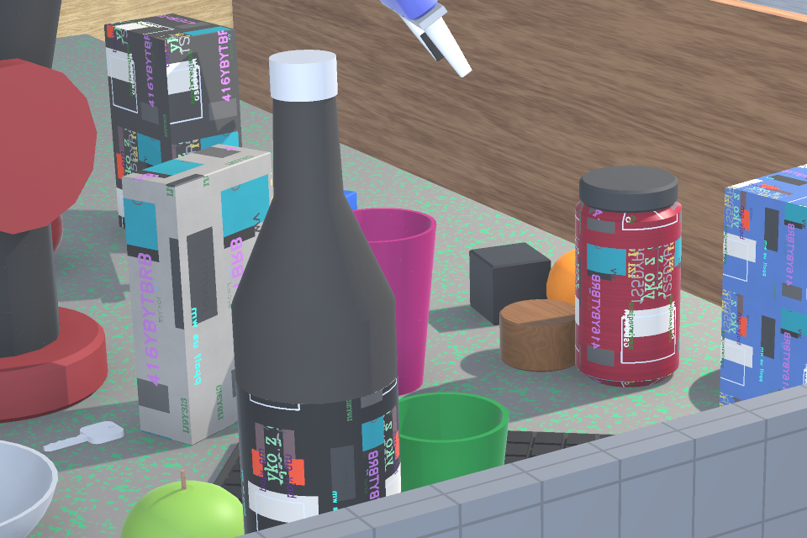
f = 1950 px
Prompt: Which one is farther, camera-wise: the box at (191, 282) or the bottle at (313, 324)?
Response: The box.

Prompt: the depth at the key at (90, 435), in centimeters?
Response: 123 centimeters.

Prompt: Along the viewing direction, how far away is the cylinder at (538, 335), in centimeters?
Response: 131 centimeters.

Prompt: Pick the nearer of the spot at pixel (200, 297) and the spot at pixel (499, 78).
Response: The spot at pixel (200, 297).

